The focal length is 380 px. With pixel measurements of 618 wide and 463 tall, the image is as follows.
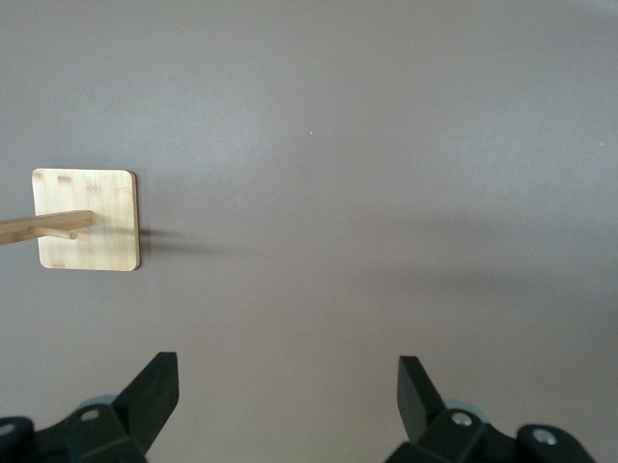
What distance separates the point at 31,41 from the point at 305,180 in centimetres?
45.9

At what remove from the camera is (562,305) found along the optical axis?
59.5 cm

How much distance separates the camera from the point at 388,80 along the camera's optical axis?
21.61 inches

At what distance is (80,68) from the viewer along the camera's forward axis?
559 millimetres

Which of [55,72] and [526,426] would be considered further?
[55,72]

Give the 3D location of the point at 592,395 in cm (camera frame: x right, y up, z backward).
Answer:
(46.6, -26.7, -61.8)

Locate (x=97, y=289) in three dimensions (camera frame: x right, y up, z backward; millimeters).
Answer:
(-356, -90, -615)

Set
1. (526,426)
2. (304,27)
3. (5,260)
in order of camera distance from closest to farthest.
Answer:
1. (526,426)
2. (304,27)
3. (5,260)

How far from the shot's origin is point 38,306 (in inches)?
24.54

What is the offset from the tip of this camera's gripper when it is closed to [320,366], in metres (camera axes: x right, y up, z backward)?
(0.024, -0.156, -0.460)

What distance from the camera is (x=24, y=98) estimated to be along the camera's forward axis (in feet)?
1.868

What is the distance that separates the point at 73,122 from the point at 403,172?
0.513 metres

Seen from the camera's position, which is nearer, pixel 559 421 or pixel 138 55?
pixel 138 55

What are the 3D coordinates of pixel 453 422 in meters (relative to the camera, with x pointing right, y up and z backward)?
(0.039, -0.052, -0.104)

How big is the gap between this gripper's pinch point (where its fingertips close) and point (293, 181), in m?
0.438

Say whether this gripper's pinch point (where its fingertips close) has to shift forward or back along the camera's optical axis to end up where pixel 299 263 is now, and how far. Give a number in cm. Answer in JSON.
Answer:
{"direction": "forward", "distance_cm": 43.3}

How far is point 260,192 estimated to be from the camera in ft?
1.906

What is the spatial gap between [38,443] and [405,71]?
57.5 centimetres

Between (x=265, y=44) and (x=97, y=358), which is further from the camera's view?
(x=97, y=358)

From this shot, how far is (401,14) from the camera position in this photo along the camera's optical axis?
1.751ft

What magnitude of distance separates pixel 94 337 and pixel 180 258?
20.8 cm

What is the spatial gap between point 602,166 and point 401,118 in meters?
0.312

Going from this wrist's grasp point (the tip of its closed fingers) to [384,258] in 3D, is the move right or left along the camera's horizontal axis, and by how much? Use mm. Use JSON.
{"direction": "right", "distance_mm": 125}

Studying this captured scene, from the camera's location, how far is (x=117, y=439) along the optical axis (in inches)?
3.59

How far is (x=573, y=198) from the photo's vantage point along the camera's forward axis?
0.568m

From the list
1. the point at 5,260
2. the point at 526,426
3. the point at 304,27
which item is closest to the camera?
the point at 526,426

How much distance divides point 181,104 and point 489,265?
538 millimetres
